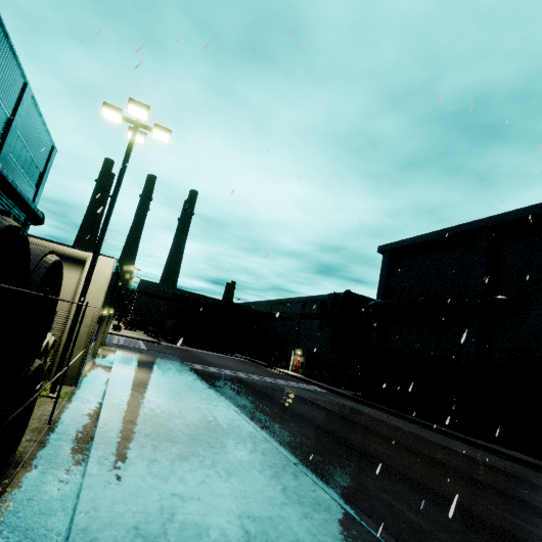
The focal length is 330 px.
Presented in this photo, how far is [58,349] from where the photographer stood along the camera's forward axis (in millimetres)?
11704

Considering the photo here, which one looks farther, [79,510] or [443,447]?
[443,447]

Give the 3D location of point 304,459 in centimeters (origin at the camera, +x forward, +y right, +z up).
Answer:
(997, 100, -586)

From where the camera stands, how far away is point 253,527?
5161 mm

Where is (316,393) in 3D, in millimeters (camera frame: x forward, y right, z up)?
(28849, 3940, -10910)

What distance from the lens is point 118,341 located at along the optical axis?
35.9m

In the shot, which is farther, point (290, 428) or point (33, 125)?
point (33, 125)

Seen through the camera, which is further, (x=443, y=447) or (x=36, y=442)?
(x=443, y=447)

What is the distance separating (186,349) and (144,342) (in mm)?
6730

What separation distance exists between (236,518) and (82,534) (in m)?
2.37

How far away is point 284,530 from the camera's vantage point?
530cm

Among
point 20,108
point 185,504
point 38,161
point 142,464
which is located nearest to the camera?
point 185,504

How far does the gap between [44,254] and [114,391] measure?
916 cm

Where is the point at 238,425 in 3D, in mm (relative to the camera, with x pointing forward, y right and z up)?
(11079, -1146, -5382)

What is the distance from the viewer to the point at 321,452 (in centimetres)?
1116

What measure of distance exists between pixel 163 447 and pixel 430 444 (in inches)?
601

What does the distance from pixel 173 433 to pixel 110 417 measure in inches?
71.7

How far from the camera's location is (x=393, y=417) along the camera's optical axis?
24.2m

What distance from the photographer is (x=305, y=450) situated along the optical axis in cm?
1096

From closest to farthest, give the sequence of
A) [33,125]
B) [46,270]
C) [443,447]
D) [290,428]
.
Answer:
[46,270] → [290,428] → [443,447] → [33,125]

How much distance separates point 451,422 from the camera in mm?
24090

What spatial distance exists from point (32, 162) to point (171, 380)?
20013mm

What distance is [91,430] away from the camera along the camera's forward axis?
27.7 ft
